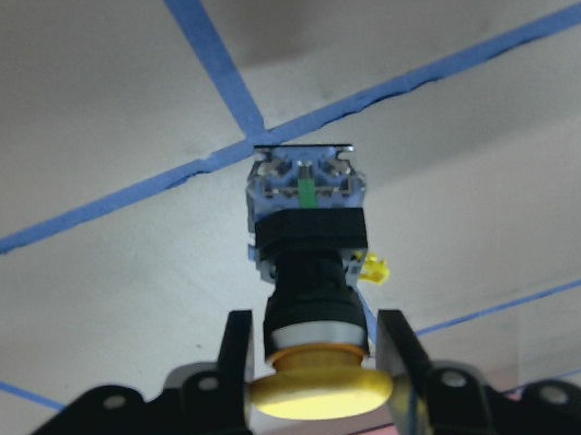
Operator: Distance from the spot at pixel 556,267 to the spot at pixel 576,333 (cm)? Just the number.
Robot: 14.8
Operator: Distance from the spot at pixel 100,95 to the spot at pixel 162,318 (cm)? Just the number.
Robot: 16.6
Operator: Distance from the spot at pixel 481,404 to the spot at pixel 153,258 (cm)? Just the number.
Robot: 18.8
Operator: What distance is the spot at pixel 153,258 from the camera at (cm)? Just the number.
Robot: 25.6
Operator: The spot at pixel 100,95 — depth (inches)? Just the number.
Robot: 6.9
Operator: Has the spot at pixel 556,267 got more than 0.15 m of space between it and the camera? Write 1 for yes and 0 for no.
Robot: 1
